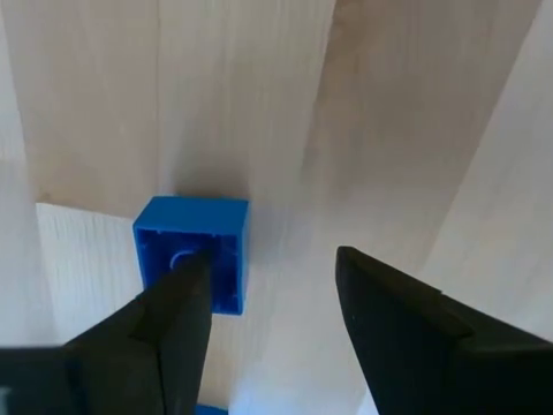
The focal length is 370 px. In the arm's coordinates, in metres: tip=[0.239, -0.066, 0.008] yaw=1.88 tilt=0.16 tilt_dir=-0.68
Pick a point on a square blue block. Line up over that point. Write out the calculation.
Square blue block: at (184, 225)
Where the gripper would land: (279, 225)
Gap right in the picture ≈ -0.027 m
Gap up in the picture ≈ 0.012 m
Picture right, in the arm's axes = (cos(yaw), sin(yaw)) = (cos(1.88), sin(1.88)) = (-0.304, 0.953)
Picture up, in the arm's axes = (-sin(yaw), cos(yaw)) = (-0.953, -0.304)
Move = gap right · picture right + gap up · picture up = -0.027 · (-0.304, 0.953) + 0.012 · (-0.953, -0.304) = (-0.003, -0.029) m
Target = tip + move = (0.239, -0.066) + (-0.003, -0.029) = (0.236, -0.095) m
Length of the move = √((-0.003)² + (-0.029)²) = 0.029 m
Already lined up (within 0.02 m)? 0.029 ≥ 0.02, so no
